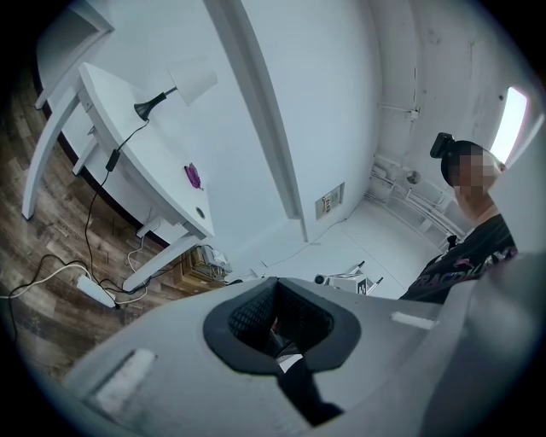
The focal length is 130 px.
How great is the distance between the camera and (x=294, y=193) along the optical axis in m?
1.37

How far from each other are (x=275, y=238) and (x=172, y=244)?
4.357 feet

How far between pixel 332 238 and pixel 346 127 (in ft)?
5.45

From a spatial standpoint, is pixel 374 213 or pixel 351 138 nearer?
pixel 351 138

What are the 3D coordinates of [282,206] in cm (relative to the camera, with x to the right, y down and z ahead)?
(9.7, -8.3, 150.0)

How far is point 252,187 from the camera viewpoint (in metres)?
1.16

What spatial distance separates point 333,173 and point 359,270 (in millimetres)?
1401

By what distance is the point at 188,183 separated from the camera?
589 mm

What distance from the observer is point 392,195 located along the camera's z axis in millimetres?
1772

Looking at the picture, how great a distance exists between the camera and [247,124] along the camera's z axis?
82.7 cm

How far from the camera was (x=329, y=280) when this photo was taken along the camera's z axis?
0.678 ft

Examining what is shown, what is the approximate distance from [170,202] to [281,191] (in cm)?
108.8

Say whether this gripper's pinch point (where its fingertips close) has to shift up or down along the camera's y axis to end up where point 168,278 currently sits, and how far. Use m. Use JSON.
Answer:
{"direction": "down", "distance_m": 0.504}

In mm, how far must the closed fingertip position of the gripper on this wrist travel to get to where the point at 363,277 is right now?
181

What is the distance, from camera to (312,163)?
115.4 cm

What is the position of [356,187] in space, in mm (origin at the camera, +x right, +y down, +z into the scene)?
(1317, -431, 1865)

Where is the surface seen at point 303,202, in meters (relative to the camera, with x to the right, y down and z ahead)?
(0.318, -0.126, 1.408)

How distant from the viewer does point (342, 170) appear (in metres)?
1.45

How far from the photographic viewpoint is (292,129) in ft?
2.83

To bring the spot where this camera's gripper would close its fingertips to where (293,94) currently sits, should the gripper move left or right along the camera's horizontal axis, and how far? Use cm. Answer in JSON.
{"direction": "right", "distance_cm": 12.6}

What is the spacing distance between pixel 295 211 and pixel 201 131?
1.31 metres

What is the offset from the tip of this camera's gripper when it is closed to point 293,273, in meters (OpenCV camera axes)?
(0.287, 0.857, 1.748)

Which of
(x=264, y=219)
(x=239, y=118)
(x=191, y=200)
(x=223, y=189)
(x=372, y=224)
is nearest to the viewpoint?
(x=191, y=200)

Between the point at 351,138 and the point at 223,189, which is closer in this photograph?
the point at 223,189

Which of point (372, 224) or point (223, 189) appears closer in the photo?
point (223, 189)

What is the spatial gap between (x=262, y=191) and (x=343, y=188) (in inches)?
46.69

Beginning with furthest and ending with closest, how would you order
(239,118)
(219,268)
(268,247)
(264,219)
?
(268,247) > (264,219) > (219,268) > (239,118)
